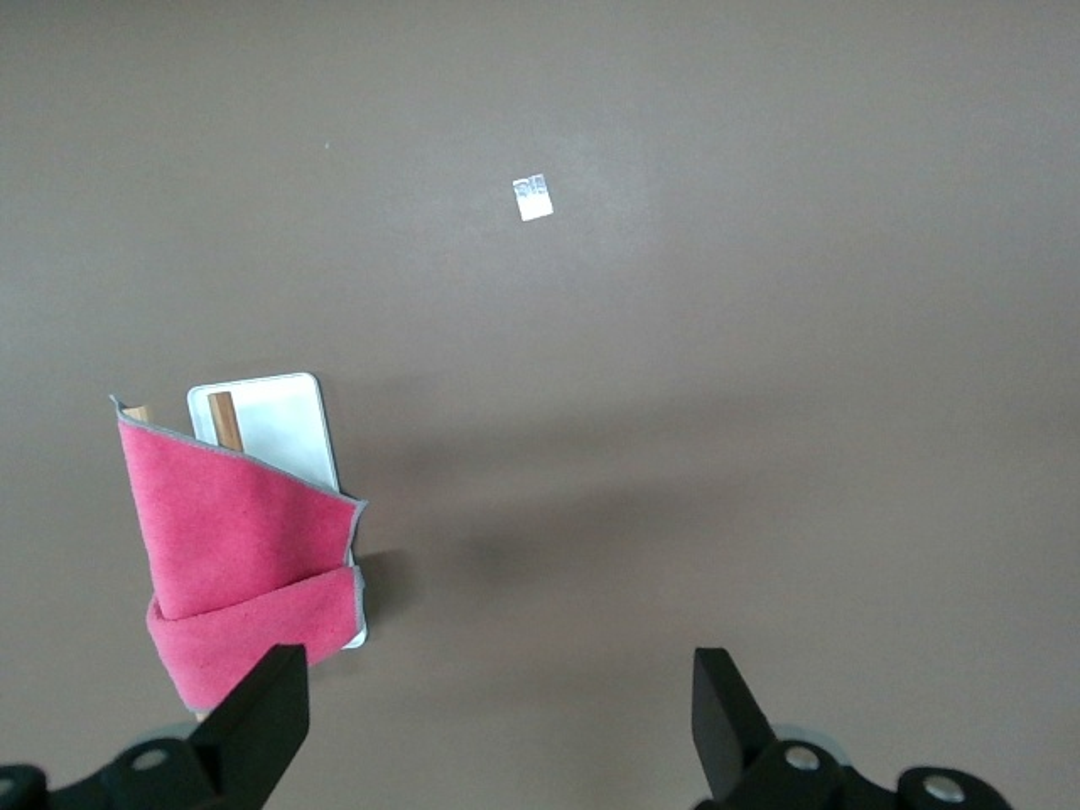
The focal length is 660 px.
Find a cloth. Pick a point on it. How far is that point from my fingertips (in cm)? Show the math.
Where the fingertips would meet: at (504, 659), depth ≈ 16.4 cm
Cloth: at (248, 540), depth ≈ 43.3 cm
Forward = object depth − fingertip depth = 43.3 − 16.4 = 26.9 cm
Right of the fingertips ≈ -18.7 cm
Down from the fingertips ≈ 2.3 cm
Straight-line distance = √(forward² + right² + down²) = √(26.9² + (-18.7)² + 2.3²) = 32.8 cm
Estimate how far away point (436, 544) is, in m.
0.541
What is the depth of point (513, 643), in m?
0.557
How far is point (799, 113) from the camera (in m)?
0.478
